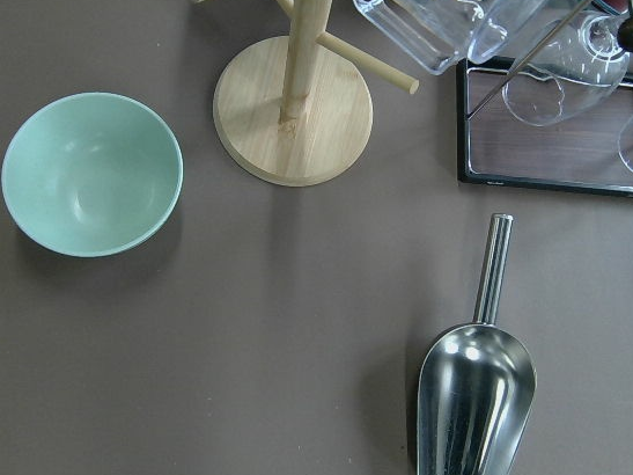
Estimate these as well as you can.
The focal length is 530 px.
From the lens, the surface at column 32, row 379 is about 16.9 inches away.
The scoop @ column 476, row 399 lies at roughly 17.4 inches from the camera.
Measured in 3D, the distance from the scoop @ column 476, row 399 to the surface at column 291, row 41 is 12.5 inches.
